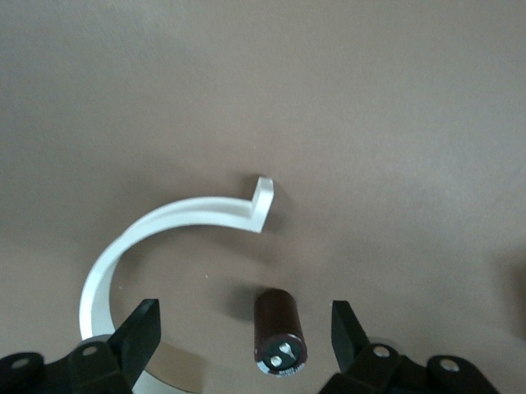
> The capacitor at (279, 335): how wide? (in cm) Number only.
2.8
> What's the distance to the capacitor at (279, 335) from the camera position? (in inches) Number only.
6.9
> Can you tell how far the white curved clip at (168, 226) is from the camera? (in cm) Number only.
17.2
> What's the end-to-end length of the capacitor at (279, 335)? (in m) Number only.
0.051
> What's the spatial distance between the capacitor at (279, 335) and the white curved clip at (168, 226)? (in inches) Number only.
3.4
